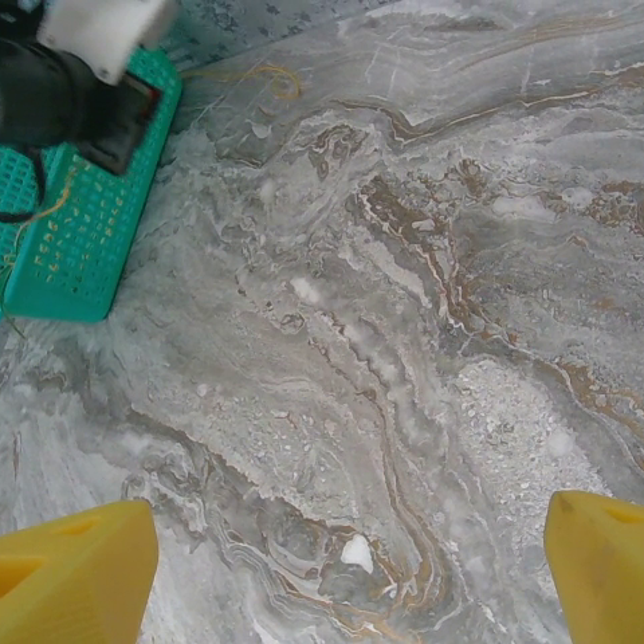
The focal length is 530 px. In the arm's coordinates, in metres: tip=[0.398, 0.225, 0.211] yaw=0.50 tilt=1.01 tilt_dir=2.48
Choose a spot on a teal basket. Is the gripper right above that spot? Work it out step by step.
Teal basket: pixel (54, 267)
Going straight down, the gripper lands at: (574, 547)
Gap right in the image ~ -0.358 m
Gap up in the image ~ 0.230 m
Image right, in the arm's axes = (cos(yaw), sin(yaw)) = (cos(0.50), sin(0.50)) = (0.878, 0.479)
Image up, in the arm's axes = (-sin(yaw), cos(yaw)) = (-0.479, 0.878)
Move = gap right * image right + gap up * image up = -0.358 * (0.878, 0.479) + 0.230 * (-0.479, 0.878) = (-0.424, 0.030) m
New position = tip + move = (0.398, 0.225) + (-0.424, 0.030) = (-0.026, 0.255) m
Length of the move = sqrt((-0.424)**2 + 0.030**2) = 0.425 m
Lined up (within 0.02 m)? 0.425 >= 0.02, so no
